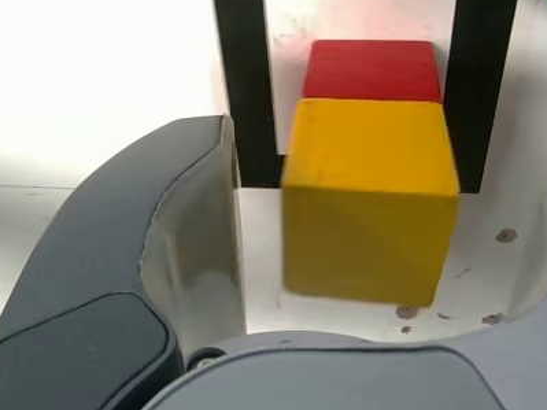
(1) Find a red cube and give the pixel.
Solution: (x=372, y=69)
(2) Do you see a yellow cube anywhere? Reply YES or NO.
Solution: YES
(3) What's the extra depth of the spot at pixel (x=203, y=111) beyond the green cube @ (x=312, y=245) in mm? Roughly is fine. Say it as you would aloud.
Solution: not in view
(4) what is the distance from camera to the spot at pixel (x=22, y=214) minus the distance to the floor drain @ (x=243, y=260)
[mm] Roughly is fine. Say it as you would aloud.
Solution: not visible
